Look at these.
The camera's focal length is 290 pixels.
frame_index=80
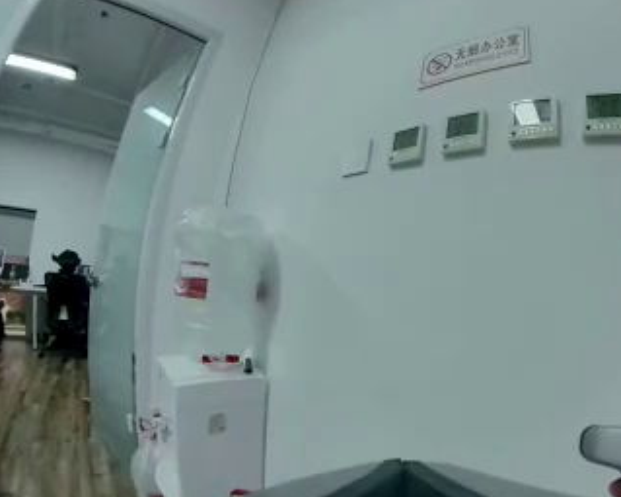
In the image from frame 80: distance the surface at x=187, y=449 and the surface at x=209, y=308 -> The distance is about 15.5 in.
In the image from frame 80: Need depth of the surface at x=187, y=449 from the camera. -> Roughly 27.7 in from the viewpoint.
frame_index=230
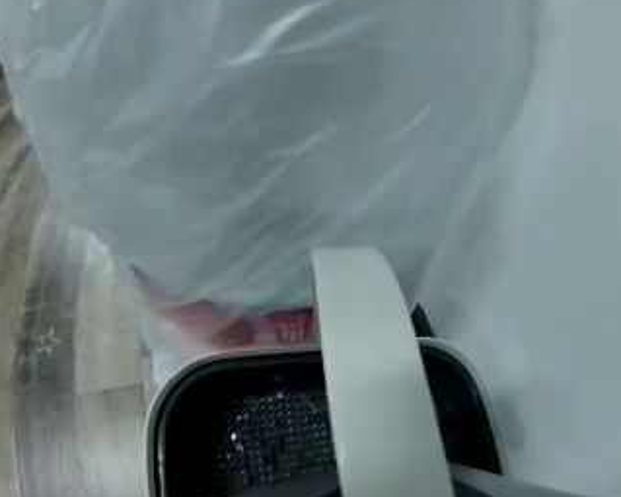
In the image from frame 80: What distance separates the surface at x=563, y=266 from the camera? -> Close to 13.2 in.
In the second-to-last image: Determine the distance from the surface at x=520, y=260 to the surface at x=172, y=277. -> 53.4 in
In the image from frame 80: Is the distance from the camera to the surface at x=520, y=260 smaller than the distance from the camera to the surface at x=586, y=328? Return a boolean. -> false
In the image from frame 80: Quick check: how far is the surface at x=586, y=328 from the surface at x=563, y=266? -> Roughly 4.0 in in a straight line.
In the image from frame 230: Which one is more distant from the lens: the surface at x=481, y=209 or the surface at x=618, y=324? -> I'd go with the surface at x=481, y=209.
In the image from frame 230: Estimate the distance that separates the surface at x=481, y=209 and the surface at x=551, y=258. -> 3.5 in
